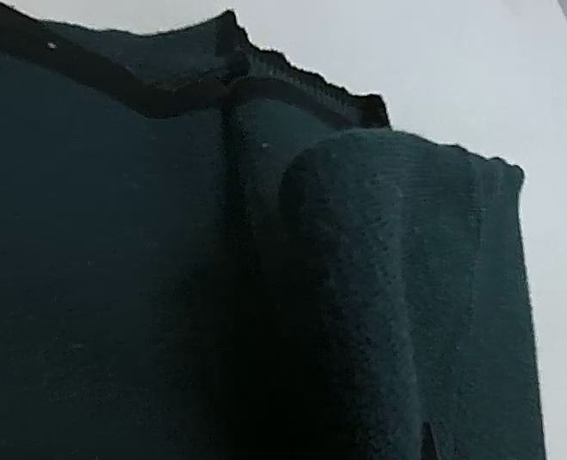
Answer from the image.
**The surface at <149, 450> or the surface at <86, 179>, which one's closer?
(a) the surface at <86, 179>
(b) the surface at <149, 450>**
b

**The surface at <120, 361> or the surface at <324, 120>, which one's closer?
(a) the surface at <120, 361>
(b) the surface at <324, 120>**
a

**The surface at <186, 309> or the surface at <558, 174>, which one's closer?
(a) the surface at <186, 309>
(b) the surface at <558, 174>**
a

**what depth is the surface at <163, 199> at
(a) 0.072 metres
(b) 0.017 metres
(c) 0.148 metres
(d) 0.035 metres**
c

**Estimate how far the surface at <86, 179> lies from the surface at <186, 309> in the physical scene.
(a) 0.017 metres
(b) 0.028 metres
(c) 0.071 metres
(d) 0.044 metres**
d

**How far are the surface at <324, 120> and the surface at <163, 199> from each other?
(a) 0.042 metres
(b) 0.091 metres**
b

